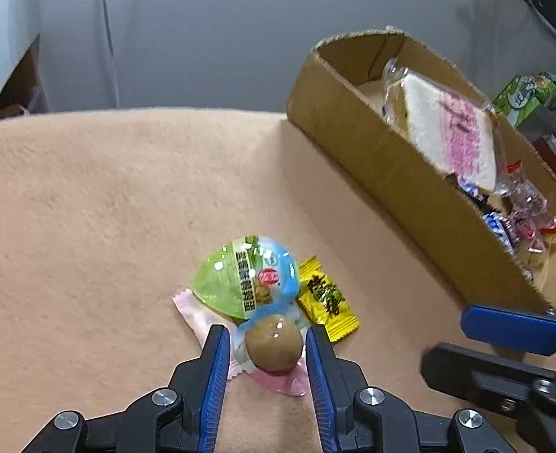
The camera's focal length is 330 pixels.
- Distance to the spot at pixel (508, 113) exceeds distance to the cardboard box seen at (360, 146) by how much?
- 508 millimeters
- Range to the tan felt cloth seen at (33, 226)?
- 149 millimeters
- From the camera, how far is the spot at pixel (356, 310)?
- 182 millimeters
- Depth comparison between the spot at pixel (74, 184) and the spot at pixel (65, 23): which is farther?
- the spot at pixel (65, 23)
- Distance from the tan felt cloth seen at (33, 226) to the spot at pixel (356, 310)?
- 193 millimeters
- Which one is farther, camera-wise: the spot at pixel (441, 270) or the spot at pixel (364, 345)?
- the spot at pixel (441, 270)
